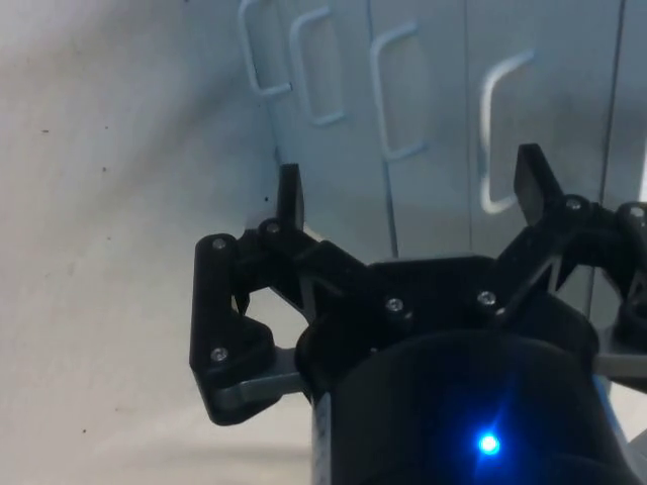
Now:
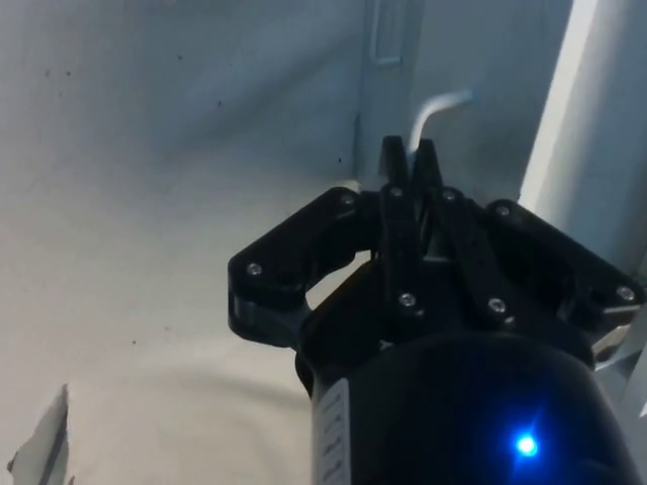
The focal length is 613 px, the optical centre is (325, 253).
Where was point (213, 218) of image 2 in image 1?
[137, 287]
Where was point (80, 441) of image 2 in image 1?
out of view
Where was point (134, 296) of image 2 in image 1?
[70, 383]
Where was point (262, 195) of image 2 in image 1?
[187, 252]
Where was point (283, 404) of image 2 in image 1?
[277, 459]
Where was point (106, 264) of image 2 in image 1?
[27, 357]
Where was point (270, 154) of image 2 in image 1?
[183, 208]
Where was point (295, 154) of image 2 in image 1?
[213, 202]
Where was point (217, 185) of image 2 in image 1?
[131, 252]
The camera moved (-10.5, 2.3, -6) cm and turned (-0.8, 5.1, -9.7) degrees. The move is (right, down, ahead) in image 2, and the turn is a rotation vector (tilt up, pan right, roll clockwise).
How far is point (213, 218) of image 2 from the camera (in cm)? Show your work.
In image 1: (137, 287)
Lens distortion: small
Without the rotation = (137, 287) rotated by (0.8, -5.1, 9.7) degrees = (73, 242)
Disparity in x = 73 - 213 = -140 px
Pixels from centre = 73 - 325 = -252 px
Depth = (focal length * move right - pixels from centre * move ahead) / disparity = (613 * (-10.5) - (-252) * (-6)) / (-140) = (-6436.5 - 1512) / (-140) = -7948.5 / (-140) = 56.8 cm
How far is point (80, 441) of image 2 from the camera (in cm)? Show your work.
In image 1: out of view, so can't triangulate
Depth ≈ 63.2 cm
